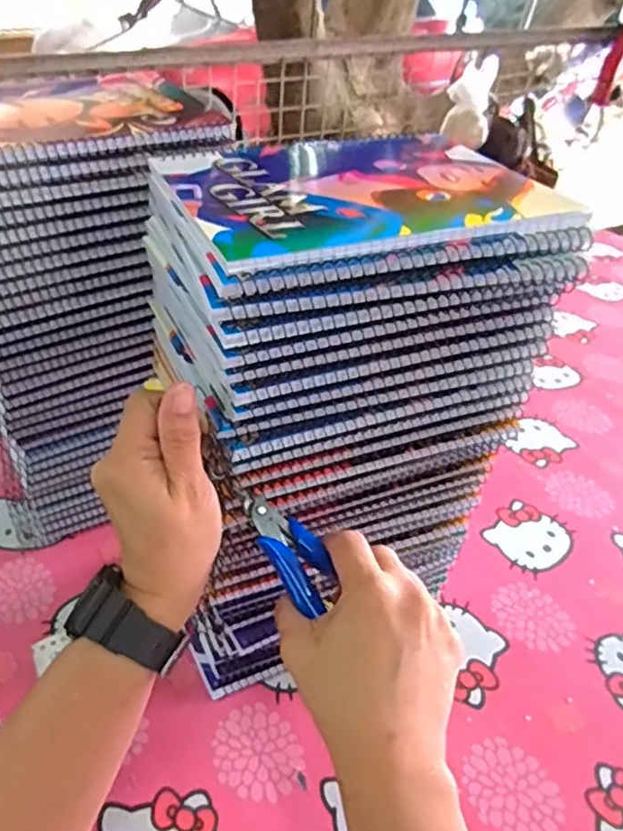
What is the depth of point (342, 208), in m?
0.32
